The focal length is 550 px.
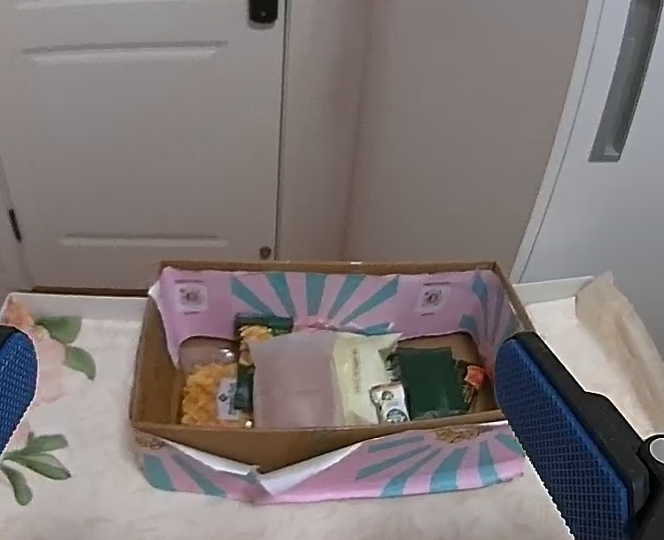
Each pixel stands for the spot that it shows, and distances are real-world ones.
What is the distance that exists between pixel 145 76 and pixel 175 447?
3.370 ft

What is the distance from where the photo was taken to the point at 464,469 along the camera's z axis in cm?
42.3

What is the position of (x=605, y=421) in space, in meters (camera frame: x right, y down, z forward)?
(0.046, 0.027, 0.082)

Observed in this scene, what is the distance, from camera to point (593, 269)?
64.5 cm

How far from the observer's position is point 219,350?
0.494 m

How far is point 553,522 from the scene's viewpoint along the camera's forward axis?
40.6cm

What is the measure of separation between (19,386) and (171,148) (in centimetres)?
126.5

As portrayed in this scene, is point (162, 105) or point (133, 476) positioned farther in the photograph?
point (162, 105)

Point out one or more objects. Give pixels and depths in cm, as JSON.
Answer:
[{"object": "dark green packet", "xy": [428, 386], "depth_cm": 46.5}, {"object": "cream packet", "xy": [362, 363], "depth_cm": 46.0}, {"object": "cardboard box", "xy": [310, 434], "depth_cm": 35.1}, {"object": "pale pink pouch", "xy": [295, 379], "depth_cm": 42.1}]

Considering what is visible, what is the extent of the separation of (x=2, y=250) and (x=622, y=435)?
162.7cm

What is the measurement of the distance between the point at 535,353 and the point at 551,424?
16 millimetres

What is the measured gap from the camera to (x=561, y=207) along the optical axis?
1.835 feet

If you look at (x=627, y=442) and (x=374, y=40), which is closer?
(x=627, y=442)

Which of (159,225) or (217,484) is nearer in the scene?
(217,484)

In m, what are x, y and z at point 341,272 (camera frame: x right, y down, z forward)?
(0.009, 0.002, 0.483)

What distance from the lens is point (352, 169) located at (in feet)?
4.633

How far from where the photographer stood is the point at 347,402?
44.0 cm

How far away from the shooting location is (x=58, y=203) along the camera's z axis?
52.22 inches
